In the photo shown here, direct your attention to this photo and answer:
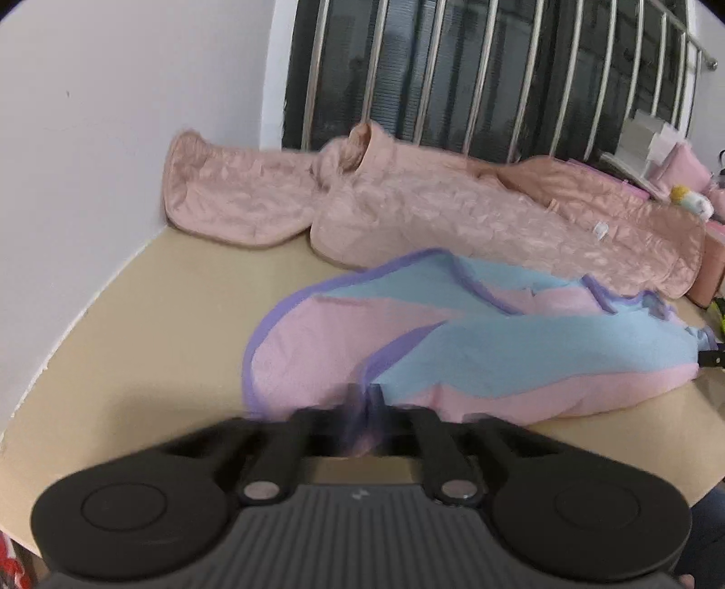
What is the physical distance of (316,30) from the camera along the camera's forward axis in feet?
1.81

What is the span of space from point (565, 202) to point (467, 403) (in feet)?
2.25

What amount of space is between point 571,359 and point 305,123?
0.72m

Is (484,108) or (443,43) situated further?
(484,108)

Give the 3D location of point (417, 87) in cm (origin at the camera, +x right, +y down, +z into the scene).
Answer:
(12.9, -51.8, 66.6)

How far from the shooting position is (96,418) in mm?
134

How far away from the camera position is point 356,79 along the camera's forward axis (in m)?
0.66

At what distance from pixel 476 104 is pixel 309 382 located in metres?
0.78

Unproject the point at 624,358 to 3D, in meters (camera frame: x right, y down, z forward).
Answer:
(0.203, 0.038, 0.205)

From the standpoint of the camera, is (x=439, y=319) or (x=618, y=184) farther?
(x=618, y=184)

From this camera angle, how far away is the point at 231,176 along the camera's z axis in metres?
0.44

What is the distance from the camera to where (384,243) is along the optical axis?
32.1 centimetres

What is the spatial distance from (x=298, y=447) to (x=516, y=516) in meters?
0.05

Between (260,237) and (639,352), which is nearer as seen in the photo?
(639,352)

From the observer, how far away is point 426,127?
727mm

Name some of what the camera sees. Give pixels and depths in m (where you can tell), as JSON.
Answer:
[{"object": "quilted pink jacket", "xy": [453, 213], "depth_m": 0.456}, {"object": "barred window", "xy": [453, 68]}, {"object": "tan tabletop", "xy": [150, 326], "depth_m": 0.201}, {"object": "white wall", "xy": [91, 136]}]

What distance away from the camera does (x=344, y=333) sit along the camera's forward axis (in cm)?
21.0

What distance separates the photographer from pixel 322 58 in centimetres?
60.2
